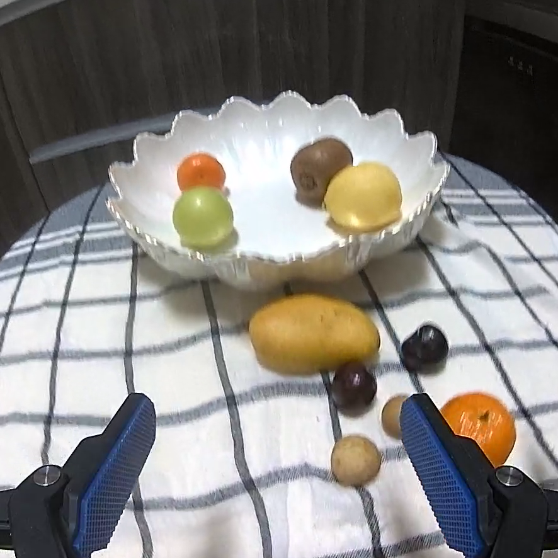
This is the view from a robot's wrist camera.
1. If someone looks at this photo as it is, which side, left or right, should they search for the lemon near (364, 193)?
Right.
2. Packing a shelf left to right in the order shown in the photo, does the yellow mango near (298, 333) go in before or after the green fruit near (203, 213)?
After.
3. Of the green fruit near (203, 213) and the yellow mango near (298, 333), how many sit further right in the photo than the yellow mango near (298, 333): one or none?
None.
